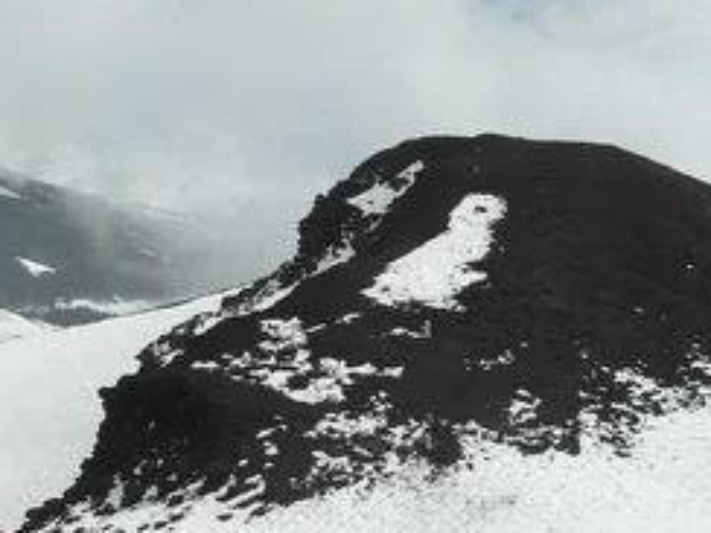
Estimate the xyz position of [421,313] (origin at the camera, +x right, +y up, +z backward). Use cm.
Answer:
(223, -162, -3904)

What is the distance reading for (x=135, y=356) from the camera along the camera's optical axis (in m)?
52.9

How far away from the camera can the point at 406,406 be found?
110 feet

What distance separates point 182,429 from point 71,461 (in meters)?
13.9

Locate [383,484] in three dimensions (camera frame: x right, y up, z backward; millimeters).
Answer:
(741, -5854, -30302)

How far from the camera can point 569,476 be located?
98.9 ft

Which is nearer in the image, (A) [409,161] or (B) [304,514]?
(B) [304,514]

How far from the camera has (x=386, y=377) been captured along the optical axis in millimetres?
35145

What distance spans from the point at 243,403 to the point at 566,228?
1721cm

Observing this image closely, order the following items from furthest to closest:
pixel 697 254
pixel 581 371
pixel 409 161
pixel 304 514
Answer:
1. pixel 409 161
2. pixel 697 254
3. pixel 581 371
4. pixel 304 514

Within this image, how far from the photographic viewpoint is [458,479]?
98.8ft

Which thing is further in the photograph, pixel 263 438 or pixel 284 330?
pixel 284 330

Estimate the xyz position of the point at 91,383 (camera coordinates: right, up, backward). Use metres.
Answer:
(-11.97, -5.32, -51.57)

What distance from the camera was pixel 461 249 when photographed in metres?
43.1

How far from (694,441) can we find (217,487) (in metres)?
13.5

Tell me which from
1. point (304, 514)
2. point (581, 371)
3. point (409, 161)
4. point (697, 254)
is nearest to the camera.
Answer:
point (304, 514)

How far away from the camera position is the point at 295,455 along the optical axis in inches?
1238

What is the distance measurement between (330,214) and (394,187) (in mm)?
3050

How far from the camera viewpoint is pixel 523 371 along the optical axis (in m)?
35.9

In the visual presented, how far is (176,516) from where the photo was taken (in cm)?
2994

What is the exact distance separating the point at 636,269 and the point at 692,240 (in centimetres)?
377

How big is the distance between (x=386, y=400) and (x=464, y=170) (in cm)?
1809

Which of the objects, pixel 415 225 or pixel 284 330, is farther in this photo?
pixel 415 225
